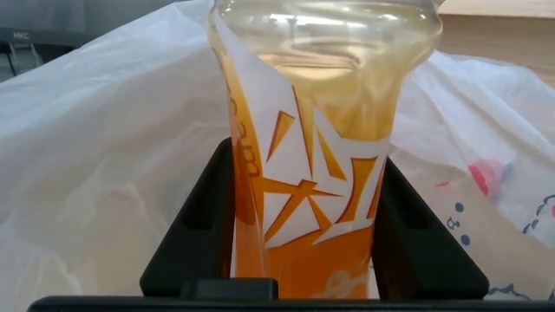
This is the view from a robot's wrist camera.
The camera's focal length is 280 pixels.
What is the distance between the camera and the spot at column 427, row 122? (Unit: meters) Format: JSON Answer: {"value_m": 0.188}
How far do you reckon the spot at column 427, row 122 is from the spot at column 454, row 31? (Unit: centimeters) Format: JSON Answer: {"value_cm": 20.7}
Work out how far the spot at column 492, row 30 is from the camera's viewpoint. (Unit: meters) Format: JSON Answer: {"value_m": 0.307}
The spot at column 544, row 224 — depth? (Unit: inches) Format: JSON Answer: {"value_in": 6.4}
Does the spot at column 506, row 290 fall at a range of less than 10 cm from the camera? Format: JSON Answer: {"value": false}
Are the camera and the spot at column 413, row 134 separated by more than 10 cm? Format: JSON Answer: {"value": true}
